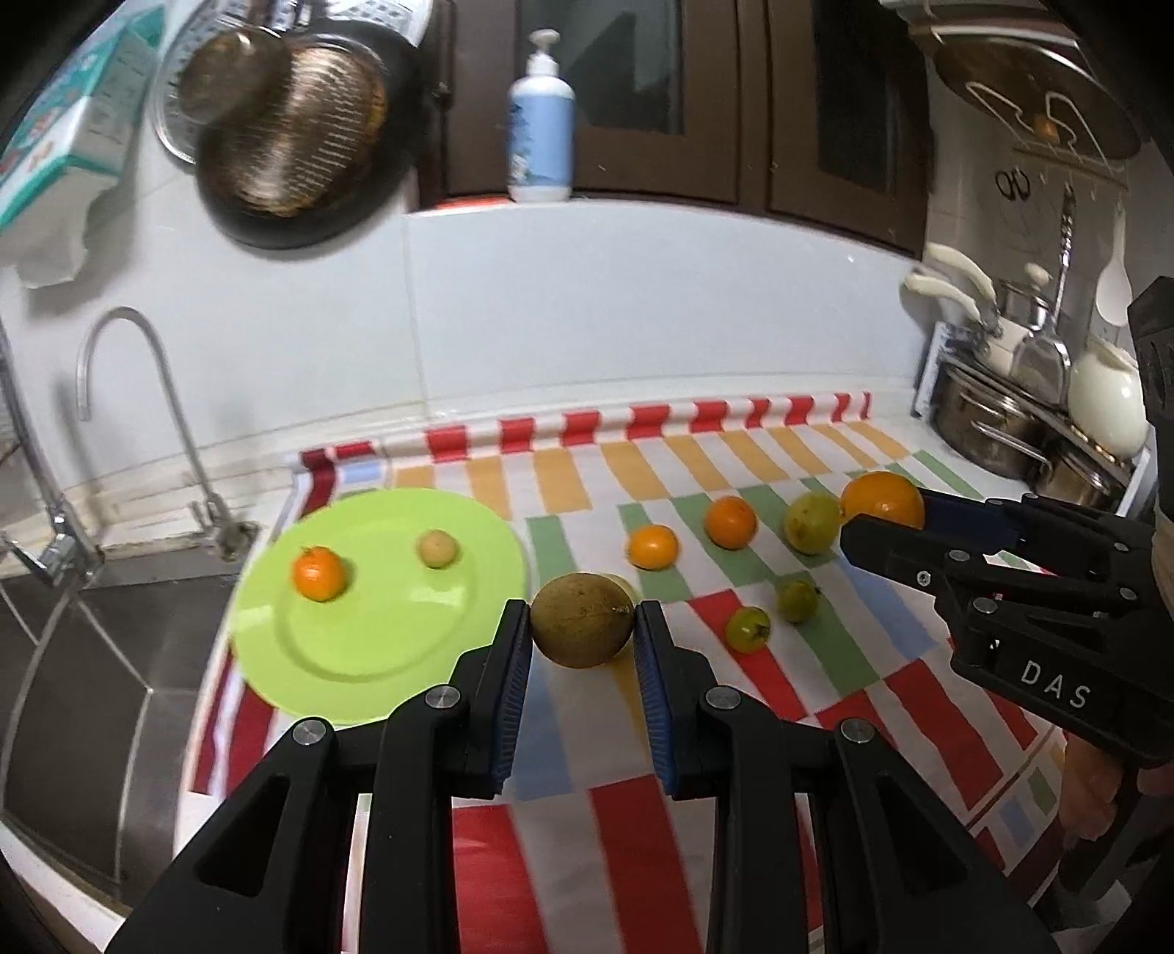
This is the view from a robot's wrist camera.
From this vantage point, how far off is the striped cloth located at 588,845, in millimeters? Somewhere near 166 mm.
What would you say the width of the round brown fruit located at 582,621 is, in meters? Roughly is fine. 0.03 m wide.
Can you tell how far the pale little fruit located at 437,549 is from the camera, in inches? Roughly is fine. The pale little fruit located at 437,549 sits about 12 in away.
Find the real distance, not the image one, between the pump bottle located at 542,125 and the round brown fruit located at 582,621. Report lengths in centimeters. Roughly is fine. My estimate is 42 cm.
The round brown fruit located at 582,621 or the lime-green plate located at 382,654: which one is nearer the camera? The round brown fruit is in front.
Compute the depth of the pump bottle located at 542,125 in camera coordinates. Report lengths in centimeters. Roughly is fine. Maybe 30 cm.
